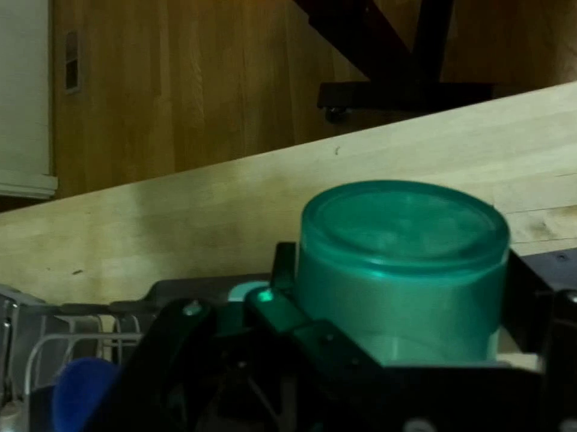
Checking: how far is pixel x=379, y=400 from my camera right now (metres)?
0.074 metres.
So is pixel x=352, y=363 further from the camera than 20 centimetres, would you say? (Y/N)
N.
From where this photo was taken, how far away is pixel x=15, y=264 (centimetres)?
69.7 centimetres.
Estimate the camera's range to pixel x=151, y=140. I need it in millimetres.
1944 millimetres.
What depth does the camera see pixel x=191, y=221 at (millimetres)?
510 millimetres.
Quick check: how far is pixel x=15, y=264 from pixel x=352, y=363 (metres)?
0.748 metres.
